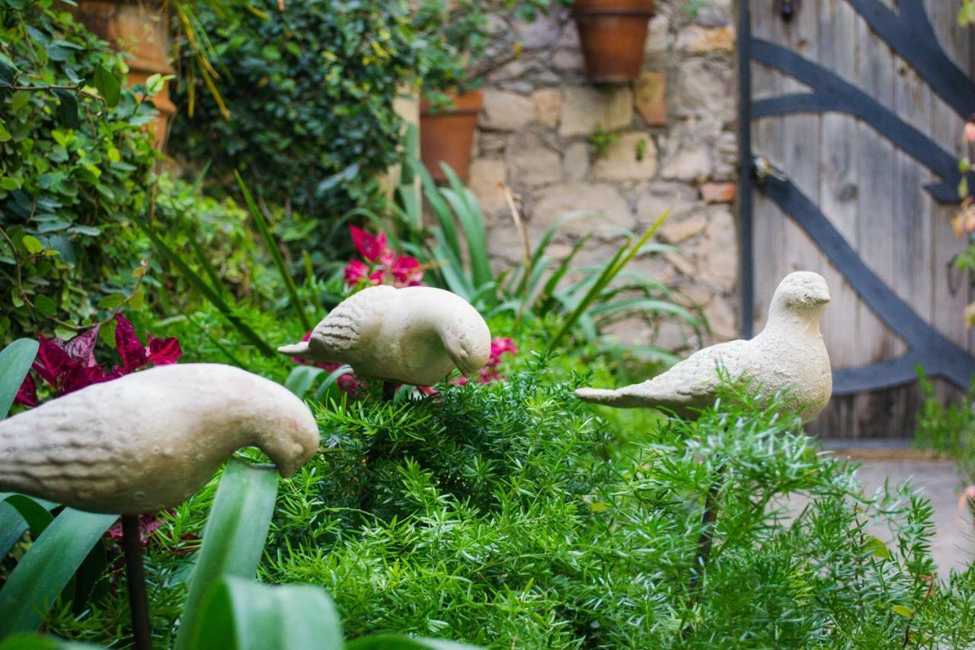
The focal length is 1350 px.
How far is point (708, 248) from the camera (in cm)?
329.0
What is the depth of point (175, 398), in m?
1.158
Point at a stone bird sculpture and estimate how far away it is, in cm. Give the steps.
Pixel: (749, 359)
Opposite edges: (585, 400), (819, 332)
Apparent span = √((819 − 585)² + (400 − 332)²) = 244 px
Physical span ≈ 23.1 cm
Distance from the camera = focal length × physical span ÷ apparent span = 1350 × 23.1 ÷ 244 = 127.8 cm
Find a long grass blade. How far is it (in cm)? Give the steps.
Pixel: (230, 537)
Opposite edges: (181, 648), (261, 466)
Apparent span = √((261 − 181)² + (648 − 466)²) = 199 px
Physical span ≈ 17.4 cm
Distance from the camera = focal length × physical span ÷ apparent span = 1350 × 17.4 ÷ 199 = 118.0 cm
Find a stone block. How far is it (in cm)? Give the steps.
Pixel: (584, 201)
Opposite edges: (532, 208), (632, 212)
Apparent span = √((632 − 532)² + (212 − 208)²) = 100 px
Physical span ≈ 24.3 cm
Distance from the camera = focal length × physical span ÷ apparent span = 1350 × 24.3 ÷ 100 = 328.1 cm
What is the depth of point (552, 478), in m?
1.325
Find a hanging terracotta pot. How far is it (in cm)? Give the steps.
Pixel: (449, 134)
Opposite edges: (434, 179), (464, 93)
Apparent span = √((464 − 434)² + (179 − 93)²) = 91 px
Physical span ≈ 21.5 cm
Distance from the camera = focal length × physical span ÷ apparent span = 1350 × 21.5 ÷ 91 = 319.0 cm
